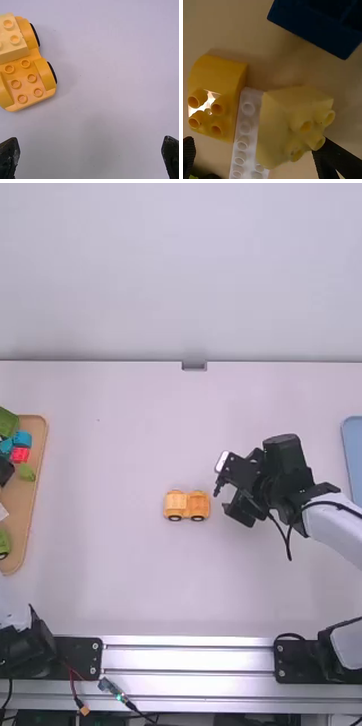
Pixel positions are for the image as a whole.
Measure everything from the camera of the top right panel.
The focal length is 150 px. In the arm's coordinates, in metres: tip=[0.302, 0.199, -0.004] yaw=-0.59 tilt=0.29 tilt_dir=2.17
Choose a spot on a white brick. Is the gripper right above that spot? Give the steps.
White brick: at (246, 128)
Going straight down, the gripper lands at: (256, 137)
Gap right in the picture ≈ -0.007 m
Gap up in the picture ≈ 0.006 m
Picture right, in the arm's axes = (cos(yaw), sin(yaw)) = (cos(-0.59), sin(-0.59)) = (0.831, -0.556)
Picture up, in the arm's axes = (-sin(yaw), cos(yaw)) = (0.556, 0.831)
Move = gap right × picture right + gap up × picture up = -0.007 × (0.831, -0.556) + 0.006 × (0.556, 0.831) = (-0.002, 0.009) m
Target = tip + move = (0.302, 0.199) + (-0.002, 0.009) = (0.300, 0.208) m
Length of the move = √((-0.002)² + 0.009²) = 0.009 m
Lined up (within 0.02 m)? 0.009 < 0.02, so yes
